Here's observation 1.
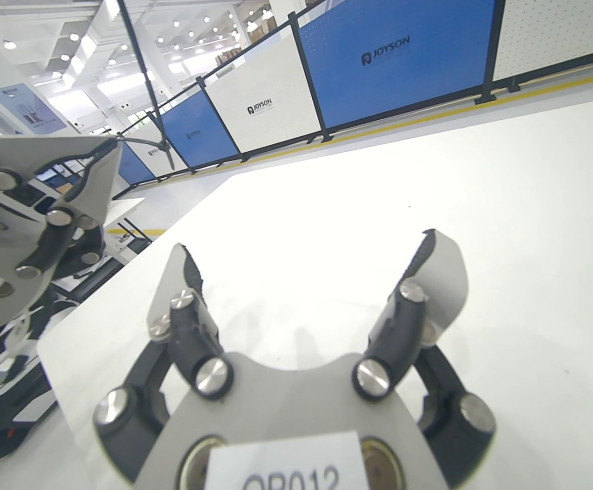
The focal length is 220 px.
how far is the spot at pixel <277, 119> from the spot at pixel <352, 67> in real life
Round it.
About 0.9 m

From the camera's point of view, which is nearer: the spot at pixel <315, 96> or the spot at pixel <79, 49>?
The spot at pixel <315, 96>

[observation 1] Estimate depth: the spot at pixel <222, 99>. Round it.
About 2.5 m

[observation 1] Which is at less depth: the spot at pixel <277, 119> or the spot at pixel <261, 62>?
The spot at pixel <261, 62>

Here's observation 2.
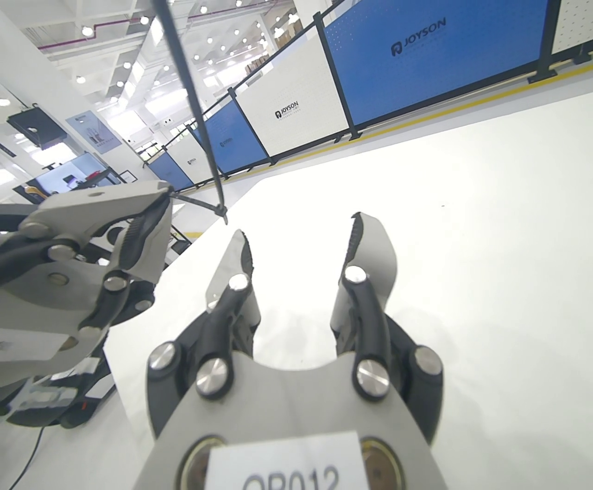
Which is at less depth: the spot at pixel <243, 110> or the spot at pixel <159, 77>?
The spot at pixel <243, 110>

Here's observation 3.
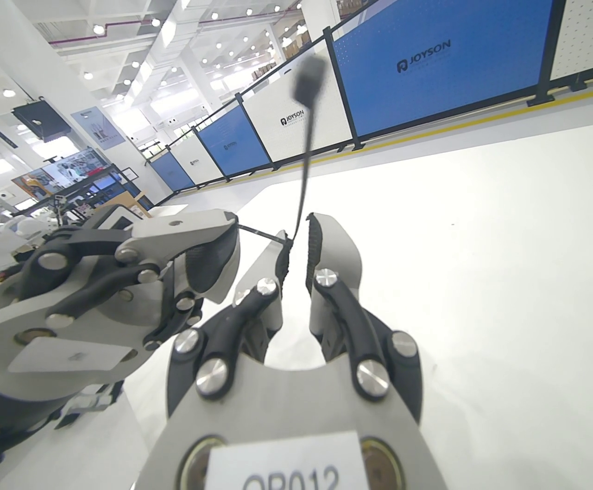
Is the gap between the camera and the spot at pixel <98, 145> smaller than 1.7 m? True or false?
False

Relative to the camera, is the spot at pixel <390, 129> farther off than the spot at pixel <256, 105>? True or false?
False

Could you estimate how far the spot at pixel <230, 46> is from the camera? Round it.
About 5.5 m

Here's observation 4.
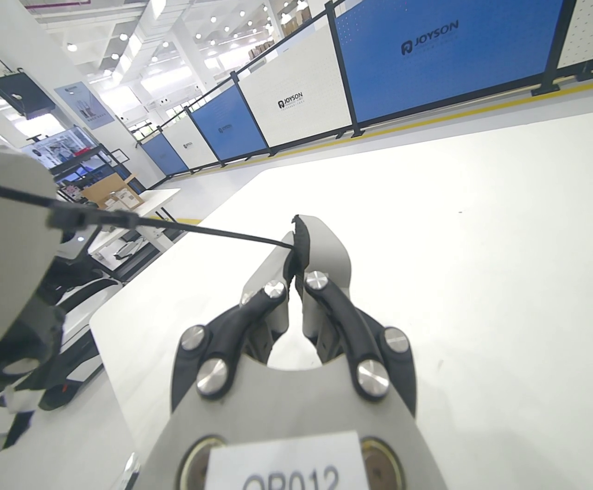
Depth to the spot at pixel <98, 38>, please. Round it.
About 4.2 m

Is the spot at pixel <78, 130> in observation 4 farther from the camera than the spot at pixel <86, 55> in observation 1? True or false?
False

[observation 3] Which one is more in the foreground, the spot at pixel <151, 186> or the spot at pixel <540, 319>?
The spot at pixel <540, 319>

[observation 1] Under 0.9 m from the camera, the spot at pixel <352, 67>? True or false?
False

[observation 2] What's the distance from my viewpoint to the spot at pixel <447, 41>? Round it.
About 1.6 m

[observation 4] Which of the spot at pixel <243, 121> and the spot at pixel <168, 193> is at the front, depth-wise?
The spot at pixel <168, 193>

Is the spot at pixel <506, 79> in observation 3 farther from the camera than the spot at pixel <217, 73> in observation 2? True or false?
False

